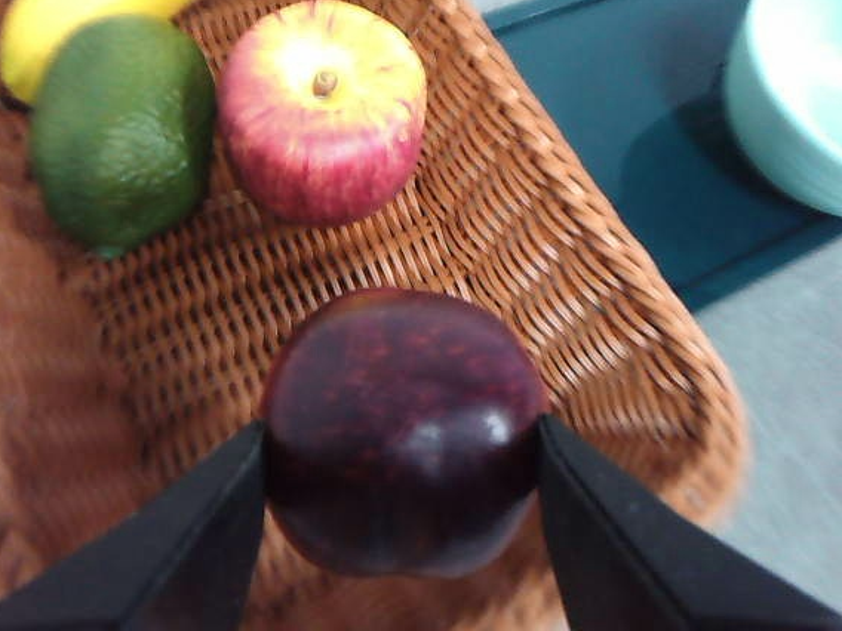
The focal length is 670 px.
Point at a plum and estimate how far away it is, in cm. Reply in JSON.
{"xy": [403, 428], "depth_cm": 10.7}
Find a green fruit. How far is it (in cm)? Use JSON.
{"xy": [120, 128], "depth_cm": 20.9}
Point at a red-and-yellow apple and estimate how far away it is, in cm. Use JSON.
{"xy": [322, 107], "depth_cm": 20.7}
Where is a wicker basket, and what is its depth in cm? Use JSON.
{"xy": [541, 237], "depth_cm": 23.0}
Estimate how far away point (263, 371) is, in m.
0.237
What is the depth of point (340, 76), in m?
0.210
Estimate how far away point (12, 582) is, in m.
0.158
